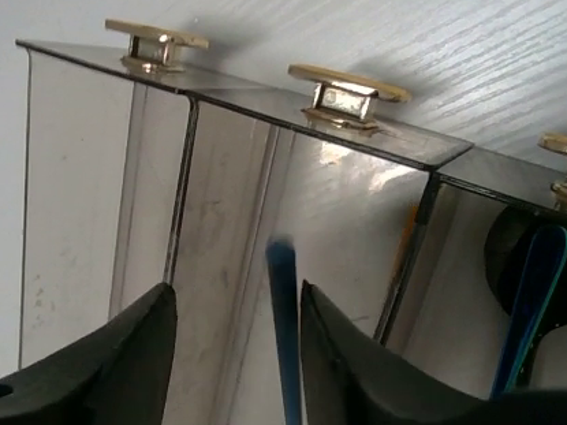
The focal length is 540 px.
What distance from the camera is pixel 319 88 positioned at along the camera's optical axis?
0.582ft

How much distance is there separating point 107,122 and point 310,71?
0.444 ft

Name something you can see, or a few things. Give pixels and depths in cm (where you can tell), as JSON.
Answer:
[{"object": "blurred blue utensil", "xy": [284, 365]}, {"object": "iridescent teal handle", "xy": [534, 298], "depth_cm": 18.4}]

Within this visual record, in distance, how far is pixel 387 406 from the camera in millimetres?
68

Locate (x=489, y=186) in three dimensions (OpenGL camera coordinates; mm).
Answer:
(51, 6, -134)

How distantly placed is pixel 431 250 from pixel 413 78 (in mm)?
64

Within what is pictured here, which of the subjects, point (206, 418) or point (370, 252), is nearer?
point (370, 252)

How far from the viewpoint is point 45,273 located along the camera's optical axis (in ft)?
0.798

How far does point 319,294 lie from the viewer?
0.136m

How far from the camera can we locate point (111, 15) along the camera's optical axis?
0.255 metres

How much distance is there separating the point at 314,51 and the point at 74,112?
0.110 m

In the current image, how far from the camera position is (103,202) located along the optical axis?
0.280m

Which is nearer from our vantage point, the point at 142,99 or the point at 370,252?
the point at 370,252

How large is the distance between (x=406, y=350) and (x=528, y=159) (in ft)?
0.290

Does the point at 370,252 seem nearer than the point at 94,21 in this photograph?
Yes

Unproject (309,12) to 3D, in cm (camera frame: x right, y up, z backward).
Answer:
(1.0, 7.7, -21.2)

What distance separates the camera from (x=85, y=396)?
0.072m

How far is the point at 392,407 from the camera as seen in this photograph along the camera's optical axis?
6.8 centimetres
